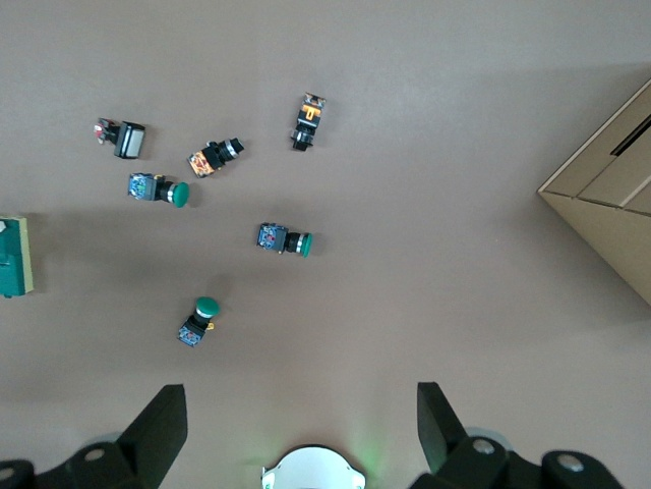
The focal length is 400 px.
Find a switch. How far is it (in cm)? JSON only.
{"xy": [15, 258], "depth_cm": 59.6}
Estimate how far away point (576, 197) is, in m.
0.505
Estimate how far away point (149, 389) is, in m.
0.685
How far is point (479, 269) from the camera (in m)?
0.626
